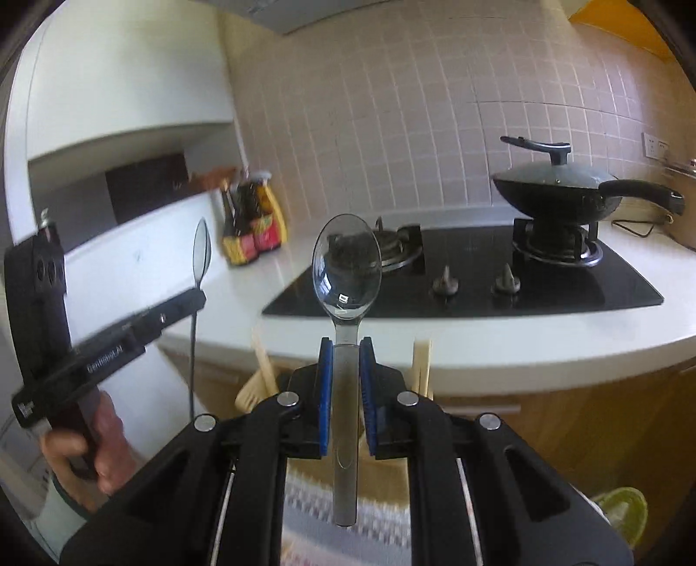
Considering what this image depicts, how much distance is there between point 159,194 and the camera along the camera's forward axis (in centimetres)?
84.6

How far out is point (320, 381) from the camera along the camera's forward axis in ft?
0.296

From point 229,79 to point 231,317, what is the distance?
36.35 inches

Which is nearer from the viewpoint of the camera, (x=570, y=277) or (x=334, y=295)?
(x=334, y=295)

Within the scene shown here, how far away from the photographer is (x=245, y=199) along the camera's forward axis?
2.564ft

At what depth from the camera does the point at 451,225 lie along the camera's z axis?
28.11 inches

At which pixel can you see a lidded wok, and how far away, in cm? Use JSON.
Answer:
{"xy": [561, 192], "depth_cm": 30.3}

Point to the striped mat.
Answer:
(383,523)

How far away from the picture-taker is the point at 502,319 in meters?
0.310

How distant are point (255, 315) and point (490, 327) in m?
0.397

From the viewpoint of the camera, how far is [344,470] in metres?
0.100

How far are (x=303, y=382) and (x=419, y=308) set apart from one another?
1.034 feet

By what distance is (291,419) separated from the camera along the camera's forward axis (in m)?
0.074

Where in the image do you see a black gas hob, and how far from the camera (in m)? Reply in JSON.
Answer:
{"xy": [544, 288], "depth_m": 0.341}

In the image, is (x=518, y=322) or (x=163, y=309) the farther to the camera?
(x=518, y=322)

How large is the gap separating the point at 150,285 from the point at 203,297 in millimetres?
540

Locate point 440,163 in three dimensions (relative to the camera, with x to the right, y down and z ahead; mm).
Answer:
(276, -353, 698)

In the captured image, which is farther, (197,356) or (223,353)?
(197,356)

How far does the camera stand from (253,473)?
1.93 inches

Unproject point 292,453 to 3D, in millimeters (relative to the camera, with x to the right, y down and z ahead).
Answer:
(-16, 50, 67)
